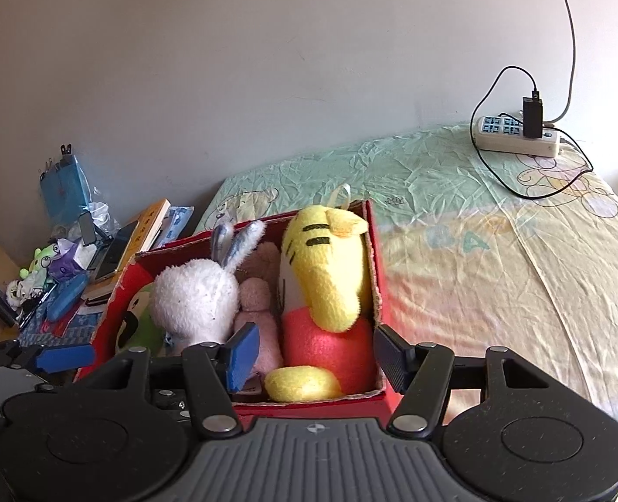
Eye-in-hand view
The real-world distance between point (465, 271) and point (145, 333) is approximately 0.355 metres.
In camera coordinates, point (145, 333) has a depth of 0.279 metres.
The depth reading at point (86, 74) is 0.585 metres.
